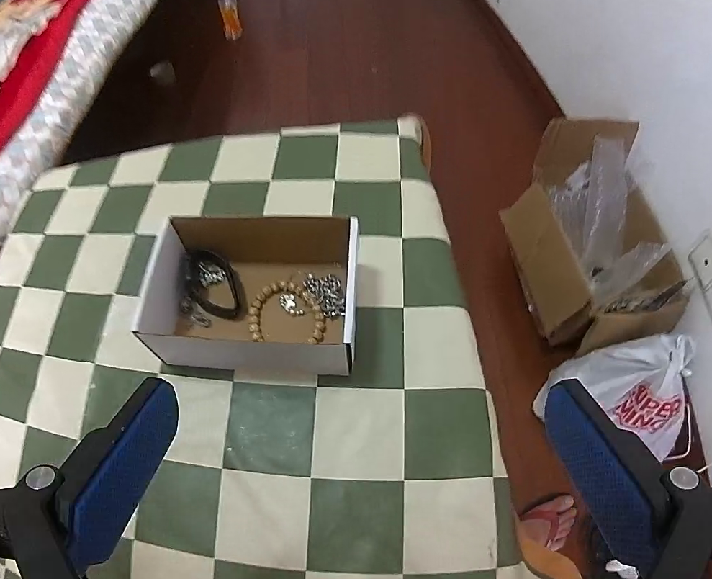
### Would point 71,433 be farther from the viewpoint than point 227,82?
no

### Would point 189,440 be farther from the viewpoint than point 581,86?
no

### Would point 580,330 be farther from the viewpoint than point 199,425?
yes

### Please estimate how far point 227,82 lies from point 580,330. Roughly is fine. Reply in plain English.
The actual distance between point 227,82 and point 580,330 is close to 1.26 m.

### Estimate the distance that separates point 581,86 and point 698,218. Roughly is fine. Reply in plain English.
The vector from point 581,86 to point 698,218 has a length of 0.53 m.

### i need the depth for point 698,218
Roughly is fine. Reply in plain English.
Seen from the camera, point 698,218 lies at a depth of 0.63 m.

